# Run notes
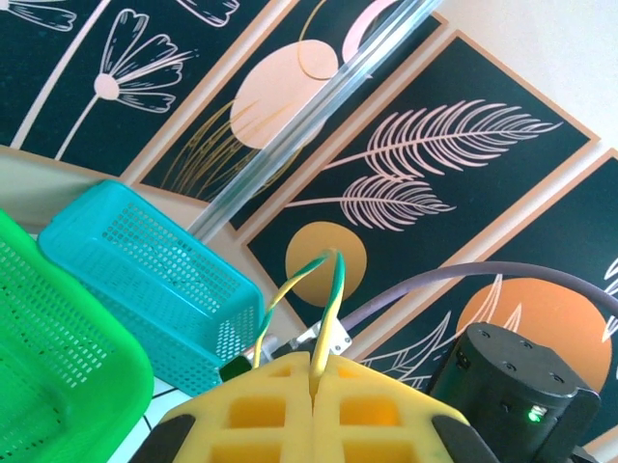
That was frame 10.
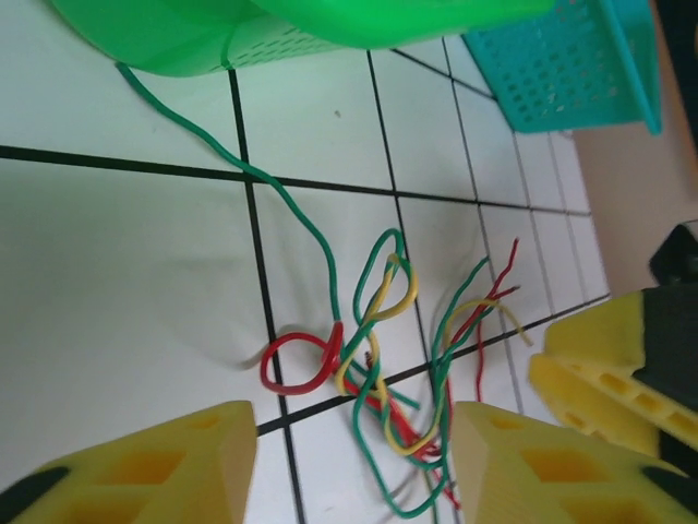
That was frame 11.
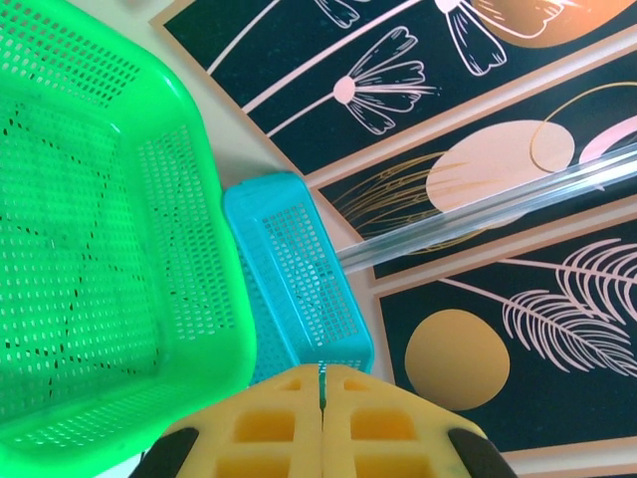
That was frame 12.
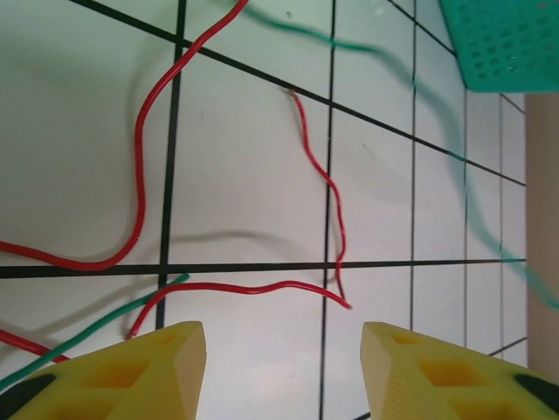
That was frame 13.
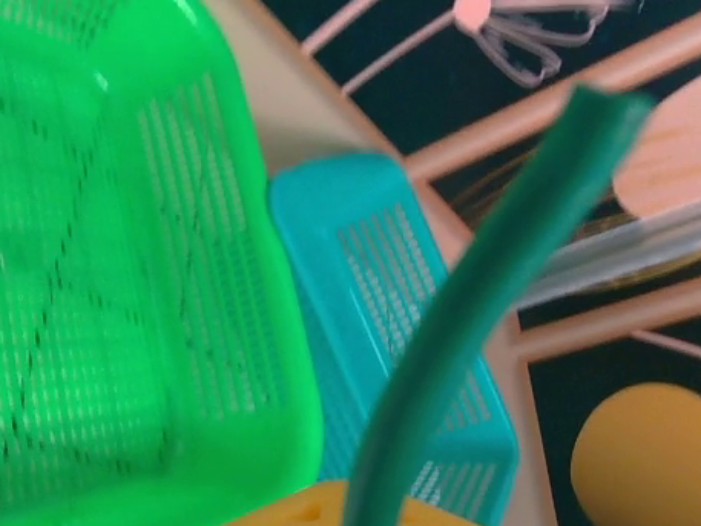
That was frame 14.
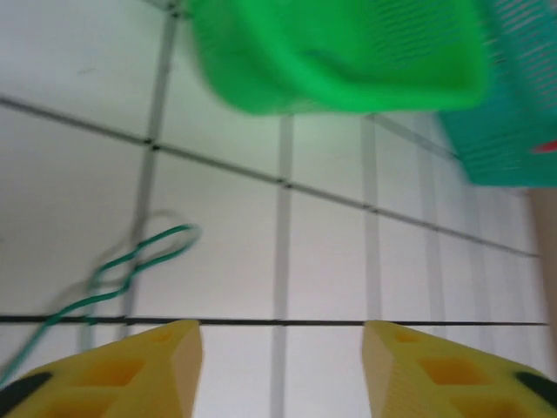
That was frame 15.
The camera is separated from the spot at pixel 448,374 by 7.2 cm.
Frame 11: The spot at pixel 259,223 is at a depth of 18.0 cm.
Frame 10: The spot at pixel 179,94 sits 59.0 cm from the camera.
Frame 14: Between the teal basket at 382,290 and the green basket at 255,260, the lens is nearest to the green basket.
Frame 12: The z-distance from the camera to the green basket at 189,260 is 44.2 cm.
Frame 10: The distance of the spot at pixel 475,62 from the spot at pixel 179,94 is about 54.1 cm.
